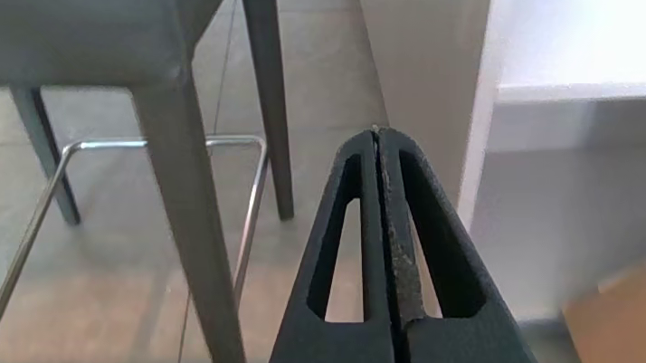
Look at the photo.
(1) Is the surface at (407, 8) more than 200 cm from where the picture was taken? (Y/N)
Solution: N
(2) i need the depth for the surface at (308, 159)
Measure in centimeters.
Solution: around 117.1 cm
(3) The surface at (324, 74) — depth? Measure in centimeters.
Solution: around 141.3 cm
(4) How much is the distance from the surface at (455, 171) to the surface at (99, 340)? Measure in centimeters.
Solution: around 58.6 cm
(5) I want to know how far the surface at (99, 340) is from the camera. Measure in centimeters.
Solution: around 86.4 cm
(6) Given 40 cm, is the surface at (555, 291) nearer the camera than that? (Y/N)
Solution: N
